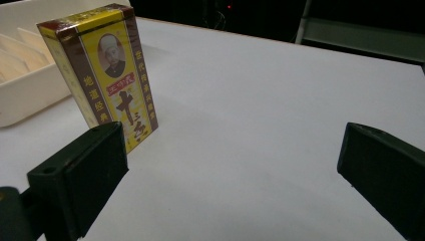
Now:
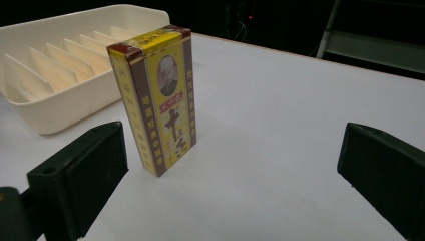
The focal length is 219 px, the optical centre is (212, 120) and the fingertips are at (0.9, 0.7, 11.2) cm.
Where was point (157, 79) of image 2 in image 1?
[99, 58]
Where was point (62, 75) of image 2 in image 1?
[13, 65]
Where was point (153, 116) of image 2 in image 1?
[100, 98]
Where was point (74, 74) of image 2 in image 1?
[25, 63]
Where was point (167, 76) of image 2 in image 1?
[111, 56]
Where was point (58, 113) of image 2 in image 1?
[10, 105]
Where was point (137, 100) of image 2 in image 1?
[78, 81]
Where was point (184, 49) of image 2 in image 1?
[128, 28]
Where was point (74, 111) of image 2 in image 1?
[29, 103]
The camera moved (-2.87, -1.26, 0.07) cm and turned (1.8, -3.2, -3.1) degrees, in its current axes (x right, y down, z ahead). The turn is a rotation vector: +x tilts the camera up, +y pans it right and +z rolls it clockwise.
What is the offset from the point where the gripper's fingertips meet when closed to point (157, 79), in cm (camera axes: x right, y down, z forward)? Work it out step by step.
Same point in image 1: (99, 58)
Lens distortion: small
With the camera's turn undone = (99, 58) rotated by (-1.8, 3.2, 3.1) degrees = (118, 61)
Disparity in x = 118 - 157 = -39 px
Pixels from centre = 118 - 212 = -94 px
Depth = (focal length × move right - pixels from centre × move ahead) / disparity = (219 × (-2.87) - (-94) × 0.07) / (-39) = (-628.53 - (-6.58)) / (-39) = -621.95 / (-39) = 15.9 cm
Right of the camera = (x - centre x) × depth / focal length = (157 - 212) × 15.9 / 219 = -4.0 cm
Down from the camera = (y - centre y) × depth / focal length = (79 - 120) × 15.9 / 219 = -3.0 cm
From the fingertips = (right, down, depth) - fingertips = (-4.0, -3.0, 15.9) - (0.9, 0.7, 11.2) = (-4.9, -3.7, 4.7) cm
Between the fingers? no
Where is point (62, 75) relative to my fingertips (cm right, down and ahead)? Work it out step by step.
Same point in image 1: (13, 65)
Lens distortion: small
With the camera's turn undone = (13, 65) rotated by (-1.8, 3.2, 3.1) degrees = (39, 65)
Disparity in x = 39 - 62 = -23 px
Pixels from centre = 39 - 212 = -173 px
Depth = (focal length × move right - pixels from centre × move ahead) / disparity = (219 × (-2.87) - (-173) × 0.07) / (-23) = (-628.53 - (-12.11)) / (-23) = -616.42 / (-23) = 26.8 cm
Right of the camera = (x - centre x) × depth / focal length = (62 - 212) × 26.8 / 219 = -18.4 cm
Down from the camera = (y - centre y) × depth / focal length = (75 - 120) × 26.8 / 219 = -5.5 cm
From the fingertips = (right, down, depth) - fingertips = (-18.4, -5.5, 26.8) - (0.9, 0.7, 11.2) = (-19.3, -6.2, 15.6) cm
Between the fingers? no
